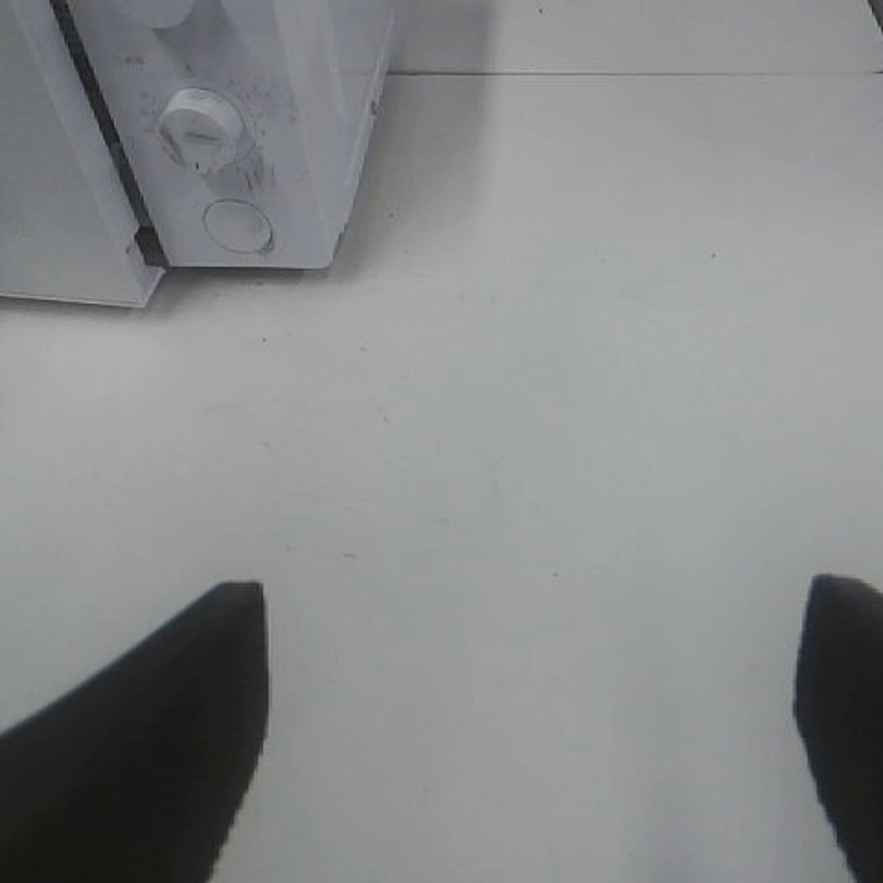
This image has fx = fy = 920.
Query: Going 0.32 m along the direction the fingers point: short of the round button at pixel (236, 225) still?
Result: yes
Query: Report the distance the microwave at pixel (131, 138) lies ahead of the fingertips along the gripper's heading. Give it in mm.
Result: Only counting the approach direction, the microwave at pixel (131, 138) is forward of the fingertip plane by 375 mm.
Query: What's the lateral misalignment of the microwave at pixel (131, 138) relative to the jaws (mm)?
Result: The sideways correction needed to align the end effector with the microwave at pixel (131, 138) is 190 mm to the left.
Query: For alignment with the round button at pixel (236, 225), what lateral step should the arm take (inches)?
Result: Measured left/right from the fingertips, the round button at pixel (236, 225) sits 5.9 in to the left.
